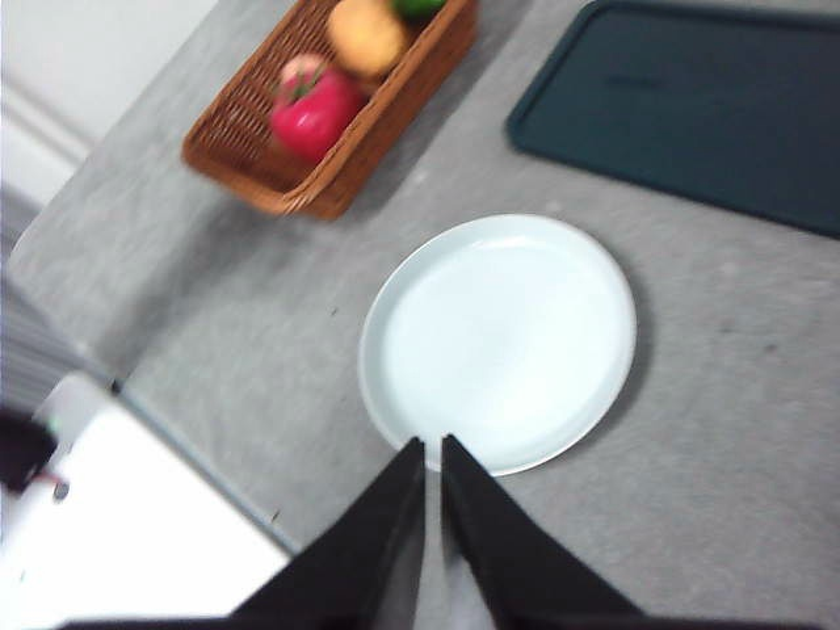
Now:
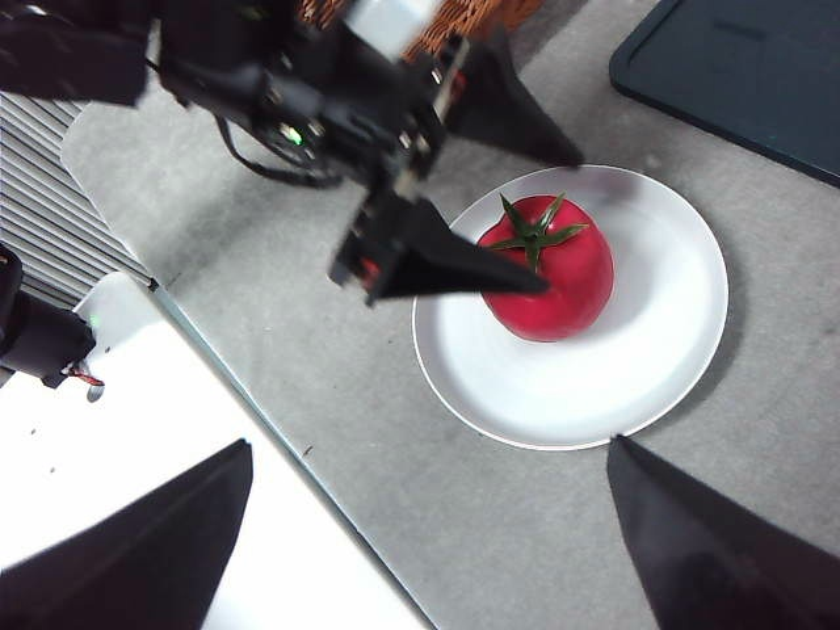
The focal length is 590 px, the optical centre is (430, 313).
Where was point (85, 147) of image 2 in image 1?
[34, 261]
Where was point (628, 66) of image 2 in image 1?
[520, 127]
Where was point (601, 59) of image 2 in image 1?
[497, 125]
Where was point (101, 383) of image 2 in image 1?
[66, 484]
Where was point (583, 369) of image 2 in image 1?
[520, 396]
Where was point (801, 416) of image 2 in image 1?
[713, 408]
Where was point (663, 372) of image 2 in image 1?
[590, 387]
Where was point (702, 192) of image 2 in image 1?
[600, 226]
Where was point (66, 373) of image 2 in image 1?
[30, 478]
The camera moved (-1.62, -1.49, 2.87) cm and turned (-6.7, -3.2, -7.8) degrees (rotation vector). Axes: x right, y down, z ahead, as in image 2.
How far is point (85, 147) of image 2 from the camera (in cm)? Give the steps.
Same point in image 1: (34, 261)
Lens distortion: small
With the camera's turn undone = (34, 261) rotated by (6.7, 3.2, 7.8) degrees = (87, 143)
Shift in y = 143 - 147 = -4 px, too small to triangulate
Estimated depth ≈ 66.8 cm
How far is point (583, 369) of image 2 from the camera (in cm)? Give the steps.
Same point in image 1: (520, 396)
Lens distortion: small
With the camera's turn undone = (520, 396) rotated by (6.7, 3.2, 7.8) degrees = (545, 341)
Shift in x = 545 - 583 = -38 px
Pixels from centre = 545 - 430 = 115 px
Depth = (focal length * move right - pixels from centre * move ahead) / shift = (590 * (-1.62) - 115 * 2.87) / (-38) = (-955.8 - 330.05) / (-38) = -1285.85 / (-38) = 33.8 cm
